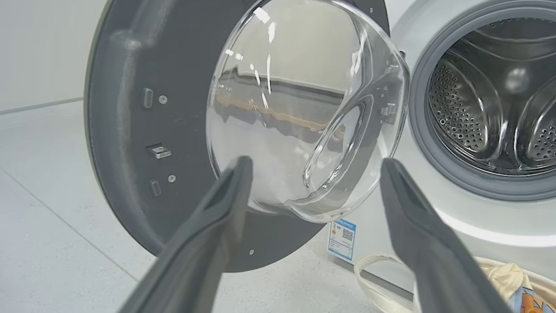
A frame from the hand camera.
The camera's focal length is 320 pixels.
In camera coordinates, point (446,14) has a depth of 0.535 m.
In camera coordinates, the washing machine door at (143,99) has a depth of 0.298 m.
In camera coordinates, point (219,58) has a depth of 0.337 m.
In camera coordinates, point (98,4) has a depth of 1.947 m.
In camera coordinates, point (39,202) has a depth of 1.147 m.
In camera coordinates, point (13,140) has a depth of 1.602 m.
